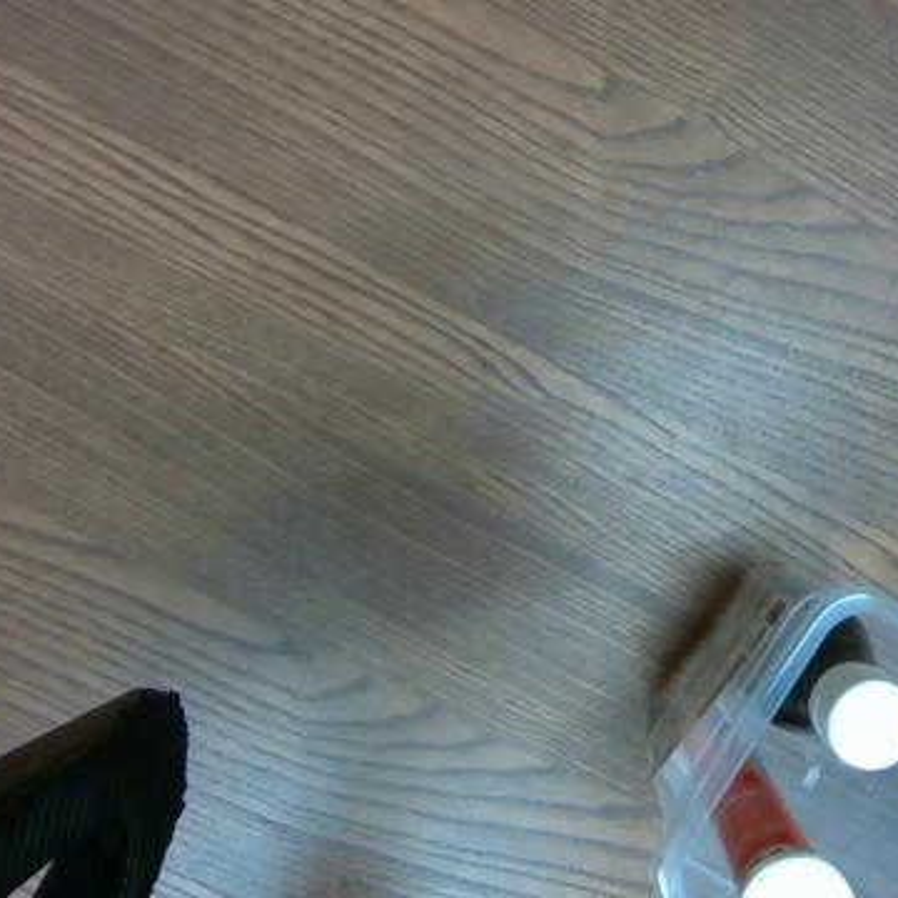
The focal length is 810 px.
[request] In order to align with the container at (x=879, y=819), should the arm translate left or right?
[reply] right
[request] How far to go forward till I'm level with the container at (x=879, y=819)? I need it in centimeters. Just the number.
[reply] 19.7
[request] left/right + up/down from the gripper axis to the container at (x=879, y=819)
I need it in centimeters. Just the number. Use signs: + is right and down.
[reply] 14.7, 25.4
